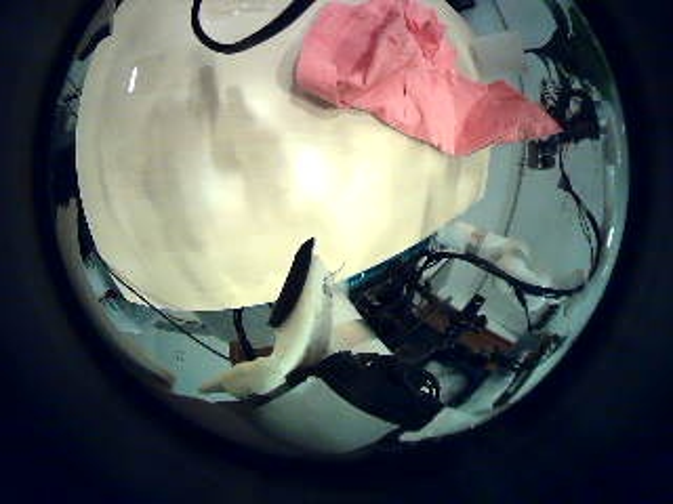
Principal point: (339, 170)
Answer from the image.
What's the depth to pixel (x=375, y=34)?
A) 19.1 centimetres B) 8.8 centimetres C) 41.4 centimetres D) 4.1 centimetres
A) 19.1 centimetres

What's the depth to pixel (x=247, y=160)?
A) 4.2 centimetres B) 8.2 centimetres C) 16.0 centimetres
C) 16.0 centimetres

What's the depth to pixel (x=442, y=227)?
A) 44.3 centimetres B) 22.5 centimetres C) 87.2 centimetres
A) 44.3 centimetres

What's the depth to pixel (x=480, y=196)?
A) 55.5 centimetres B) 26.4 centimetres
A) 55.5 centimetres

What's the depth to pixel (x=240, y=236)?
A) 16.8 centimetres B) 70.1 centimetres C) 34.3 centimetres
A) 16.8 centimetres

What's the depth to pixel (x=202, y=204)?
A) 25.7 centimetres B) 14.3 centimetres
B) 14.3 centimetres

